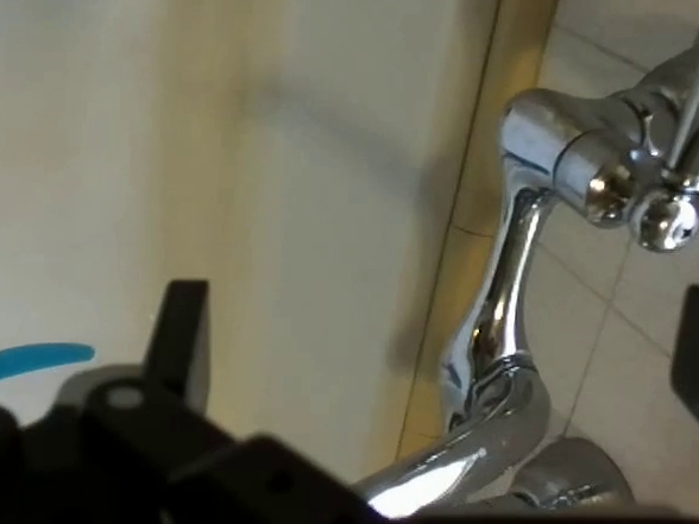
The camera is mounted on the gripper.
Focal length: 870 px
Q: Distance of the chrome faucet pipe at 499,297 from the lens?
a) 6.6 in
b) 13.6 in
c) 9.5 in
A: b
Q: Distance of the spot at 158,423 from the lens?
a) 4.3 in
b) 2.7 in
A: a
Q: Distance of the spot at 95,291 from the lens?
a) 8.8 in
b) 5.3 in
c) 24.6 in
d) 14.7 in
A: c
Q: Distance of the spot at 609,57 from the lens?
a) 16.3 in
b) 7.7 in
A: a
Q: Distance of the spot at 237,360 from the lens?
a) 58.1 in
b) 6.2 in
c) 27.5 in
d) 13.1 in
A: c
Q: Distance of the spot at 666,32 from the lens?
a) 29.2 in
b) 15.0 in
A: b
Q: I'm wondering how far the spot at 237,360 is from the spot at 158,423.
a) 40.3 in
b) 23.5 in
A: b
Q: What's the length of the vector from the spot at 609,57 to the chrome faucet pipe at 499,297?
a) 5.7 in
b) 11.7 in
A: a
